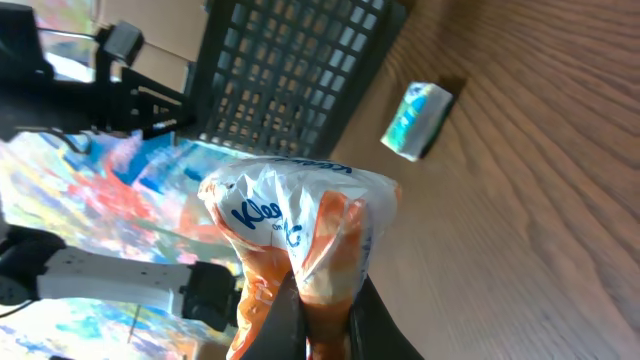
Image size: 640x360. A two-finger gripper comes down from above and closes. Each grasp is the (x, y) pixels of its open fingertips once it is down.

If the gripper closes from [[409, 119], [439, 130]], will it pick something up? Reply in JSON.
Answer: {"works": true}

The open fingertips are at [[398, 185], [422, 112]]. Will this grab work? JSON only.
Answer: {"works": false, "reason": "finger_hits_object"}

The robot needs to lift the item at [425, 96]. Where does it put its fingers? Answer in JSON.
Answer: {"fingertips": [[408, 163], [452, 85]]}

